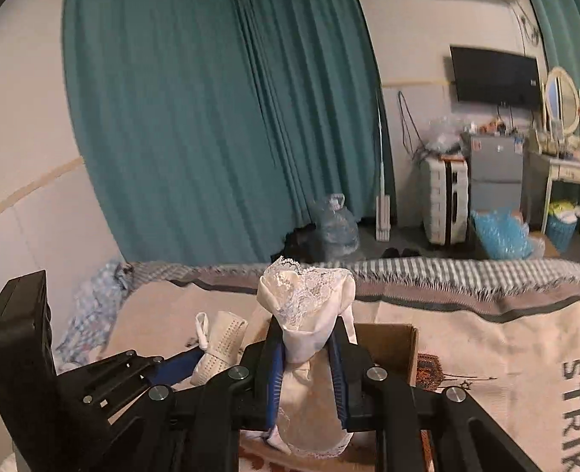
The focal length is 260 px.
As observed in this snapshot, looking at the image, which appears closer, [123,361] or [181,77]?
[123,361]

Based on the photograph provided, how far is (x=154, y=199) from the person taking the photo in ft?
3.593

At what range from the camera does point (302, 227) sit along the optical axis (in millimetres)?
2350

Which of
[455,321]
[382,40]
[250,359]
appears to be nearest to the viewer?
[250,359]

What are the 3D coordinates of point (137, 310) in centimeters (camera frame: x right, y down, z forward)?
(-40.3, 18.7, 58.7)

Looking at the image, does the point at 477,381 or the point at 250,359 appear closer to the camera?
the point at 250,359

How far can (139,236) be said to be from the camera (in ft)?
3.349

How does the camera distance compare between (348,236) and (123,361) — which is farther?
(348,236)

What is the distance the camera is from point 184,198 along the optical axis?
1.265 m

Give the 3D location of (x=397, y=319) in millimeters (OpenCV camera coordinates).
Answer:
(188, 144, 417)

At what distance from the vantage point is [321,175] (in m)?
2.188

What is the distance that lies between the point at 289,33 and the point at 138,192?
172.2 cm

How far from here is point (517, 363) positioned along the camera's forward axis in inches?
9.75

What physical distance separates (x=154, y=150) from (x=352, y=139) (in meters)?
1.464

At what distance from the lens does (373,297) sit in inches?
18.68

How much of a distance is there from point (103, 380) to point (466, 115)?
2.137 meters

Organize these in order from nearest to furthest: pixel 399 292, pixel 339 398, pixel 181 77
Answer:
pixel 339 398, pixel 399 292, pixel 181 77

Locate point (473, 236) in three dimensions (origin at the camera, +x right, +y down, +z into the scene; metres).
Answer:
(1.111, -0.018, 1.317)

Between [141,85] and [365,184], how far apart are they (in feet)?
5.785

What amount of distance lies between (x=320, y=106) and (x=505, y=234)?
1.595 meters

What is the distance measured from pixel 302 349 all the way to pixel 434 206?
5.534ft

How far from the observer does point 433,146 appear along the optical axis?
4.680 feet

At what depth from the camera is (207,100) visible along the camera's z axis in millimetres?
1380
